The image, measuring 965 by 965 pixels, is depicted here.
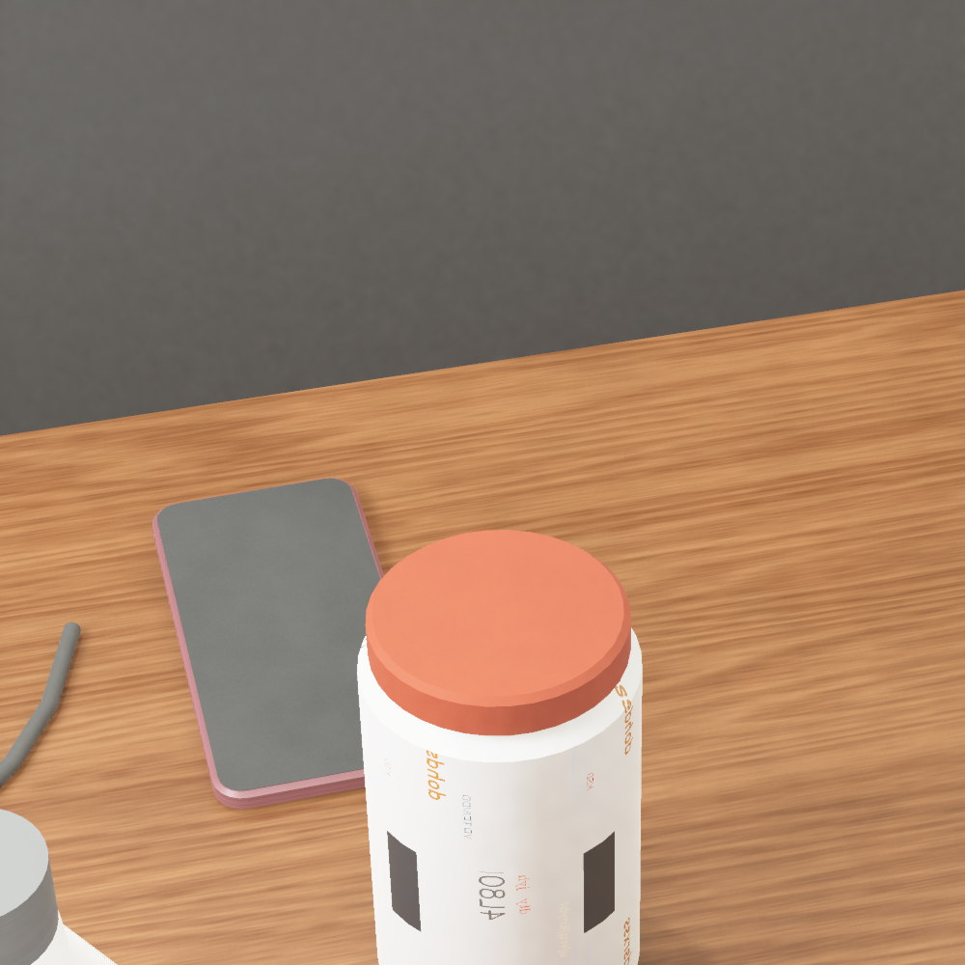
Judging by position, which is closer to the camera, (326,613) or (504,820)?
(504,820)

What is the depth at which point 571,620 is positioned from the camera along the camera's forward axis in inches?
32.87

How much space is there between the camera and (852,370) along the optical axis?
1167mm

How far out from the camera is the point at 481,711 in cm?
81.3

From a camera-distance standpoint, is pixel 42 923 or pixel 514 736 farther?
pixel 514 736

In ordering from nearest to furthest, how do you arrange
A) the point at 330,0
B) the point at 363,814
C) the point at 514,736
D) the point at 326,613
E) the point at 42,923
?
1. the point at 42,923
2. the point at 514,736
3. the point at 363,814
4. the point at 326,613
5. the point at 330,0

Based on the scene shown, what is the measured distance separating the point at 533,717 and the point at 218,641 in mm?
249

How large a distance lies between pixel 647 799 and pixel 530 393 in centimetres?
22.8

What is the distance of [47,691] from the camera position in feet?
3.362

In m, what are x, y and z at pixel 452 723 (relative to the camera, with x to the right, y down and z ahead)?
(-0.008, 0.067, 0.818)

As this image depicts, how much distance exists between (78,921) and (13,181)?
0.495 meters

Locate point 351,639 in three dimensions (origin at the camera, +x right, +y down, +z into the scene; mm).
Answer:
(-46, 55, 1038)

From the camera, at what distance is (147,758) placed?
3.301 feet

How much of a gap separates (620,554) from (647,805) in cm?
12.9

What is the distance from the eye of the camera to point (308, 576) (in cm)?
106.5

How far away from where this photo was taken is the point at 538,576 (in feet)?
2.789

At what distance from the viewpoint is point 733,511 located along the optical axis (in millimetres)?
1100
